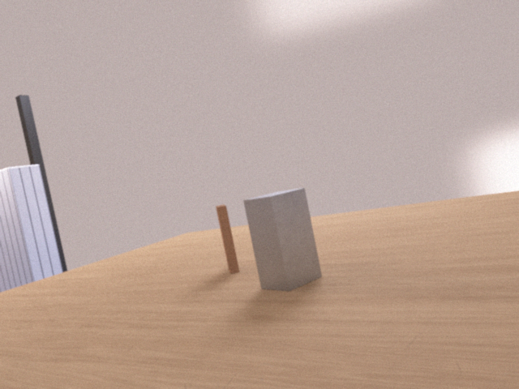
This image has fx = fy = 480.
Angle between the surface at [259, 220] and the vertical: 0 degrees
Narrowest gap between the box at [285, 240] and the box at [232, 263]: 14.9 centimetres
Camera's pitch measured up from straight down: 87 degrees
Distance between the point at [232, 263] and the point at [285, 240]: 23.0 centimetres
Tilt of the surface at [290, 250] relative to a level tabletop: 90 degrees
